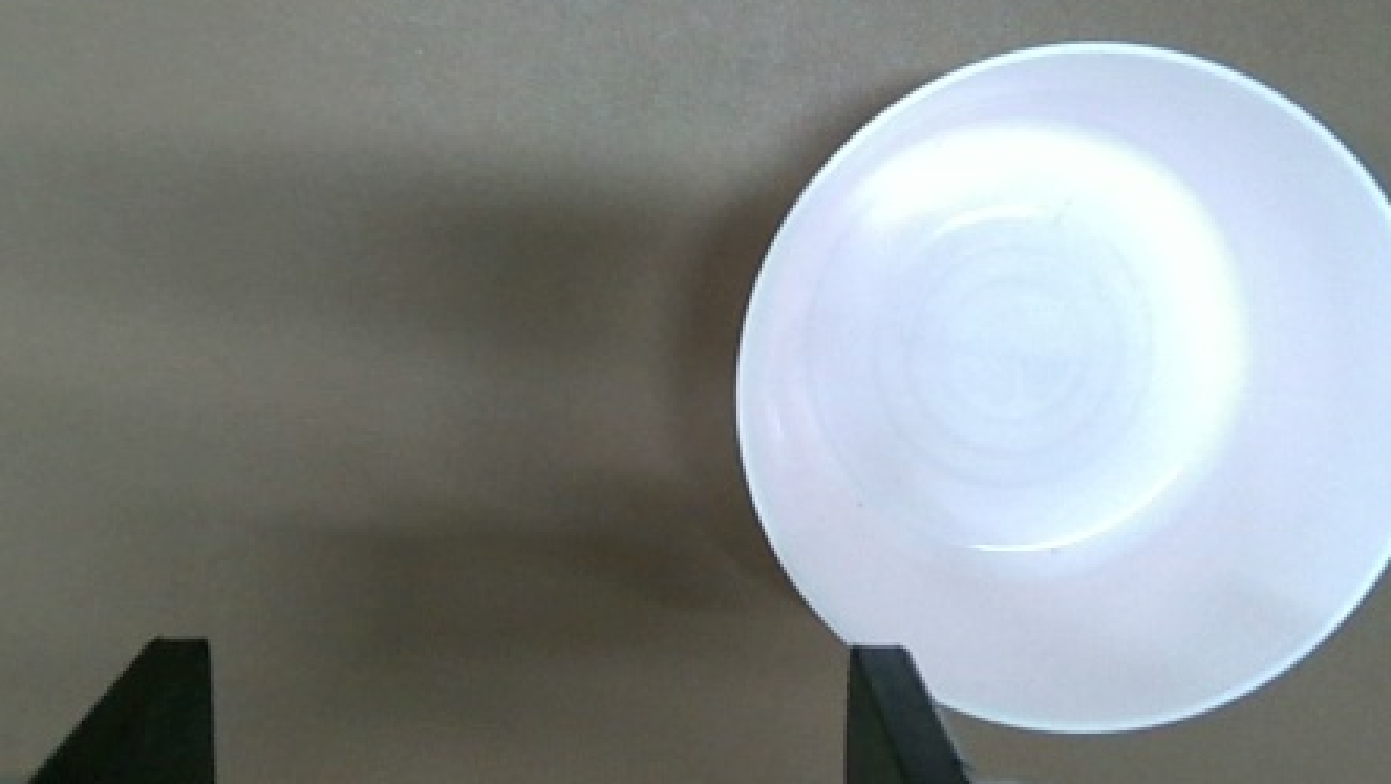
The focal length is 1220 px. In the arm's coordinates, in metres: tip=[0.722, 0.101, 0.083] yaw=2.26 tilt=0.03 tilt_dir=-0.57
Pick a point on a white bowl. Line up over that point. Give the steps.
White bowl: at (1090, 347)
Going straight down, the gripper lands at: (570, 479)
Gap right in the picture ≈ 0.106 m
Gap up in the picture ≈ 0.025 m
Picture right, in the arm's axes = (cos(yaw), sin(yaw)) = (cos(2.26), sin(2.26)) = (-0.636, 0.772)
Picture up, in the arm's axes = (-sin(yaw), cos(yaw)) = (-0.772, -0.636)
Move = gap right × picture right + gap up × picture up = 0.106 × (-0.636, 0.772) + 0.025 × (-0.772, -0.636) = (-0.087, 0.066) m
Target = tip + move = (0.722, 0.101) + (-0.087, 0.066) = (0.635, 0.167) m
Length of the move = √((-0.087)² + 0.066²) = 0.109 m
Already lined up (within 0.02 m)? 0.109 ≥ 0.02, so no
